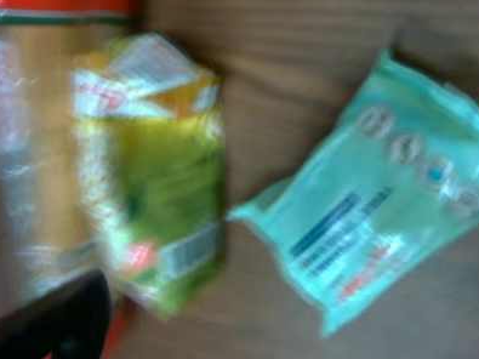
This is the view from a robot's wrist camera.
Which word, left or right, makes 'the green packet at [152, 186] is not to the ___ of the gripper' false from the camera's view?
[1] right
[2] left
2
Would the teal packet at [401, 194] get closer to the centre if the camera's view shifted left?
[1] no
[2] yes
1
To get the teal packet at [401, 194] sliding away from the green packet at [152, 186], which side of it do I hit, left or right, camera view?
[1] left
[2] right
1
